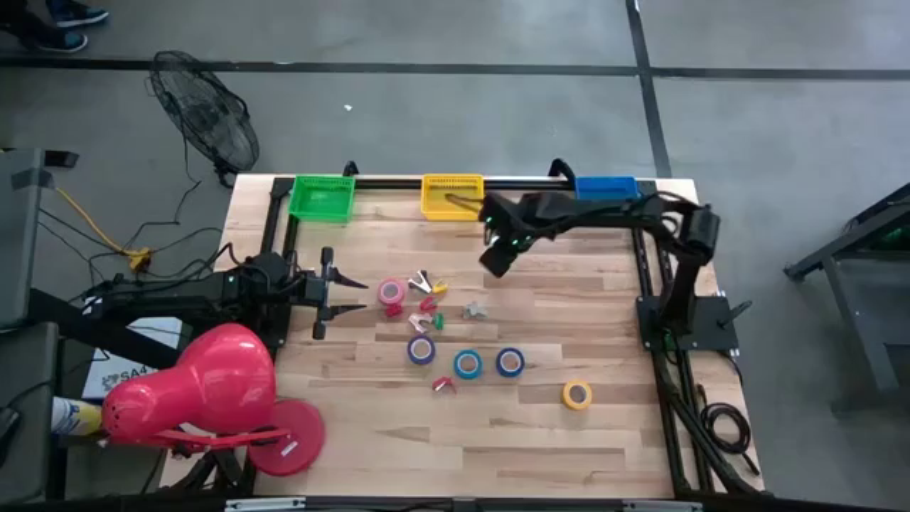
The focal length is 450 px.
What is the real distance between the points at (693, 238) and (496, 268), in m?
0.381
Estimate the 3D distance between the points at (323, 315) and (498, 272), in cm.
36.3
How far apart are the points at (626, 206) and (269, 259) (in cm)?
61.6
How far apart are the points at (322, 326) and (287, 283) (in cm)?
10.5
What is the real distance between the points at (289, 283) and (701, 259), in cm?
72.2
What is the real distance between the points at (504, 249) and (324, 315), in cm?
39.0
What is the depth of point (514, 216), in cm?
85.7
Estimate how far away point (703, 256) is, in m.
0.694
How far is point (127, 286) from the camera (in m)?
0.812
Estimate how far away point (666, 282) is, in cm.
92.5
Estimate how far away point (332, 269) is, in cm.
90.1
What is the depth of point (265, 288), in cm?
80.9
